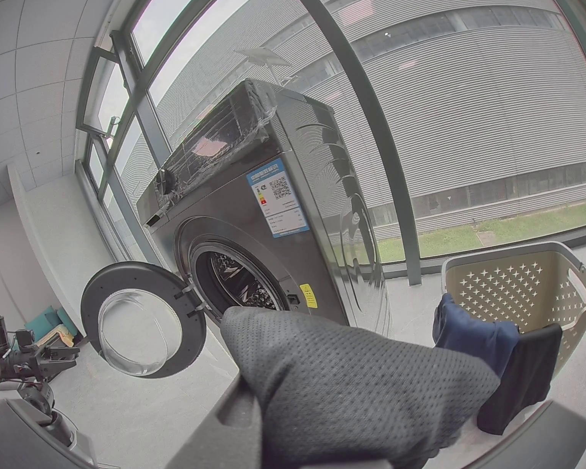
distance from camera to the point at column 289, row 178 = 26.8 centimeters
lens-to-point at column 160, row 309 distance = 50.8 centimeters
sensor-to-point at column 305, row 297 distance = 34.9 centimeters
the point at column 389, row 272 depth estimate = 102.5 centimeters
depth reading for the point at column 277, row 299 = 39.7 centimeters
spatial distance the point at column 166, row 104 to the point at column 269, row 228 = 171.6 centimeters
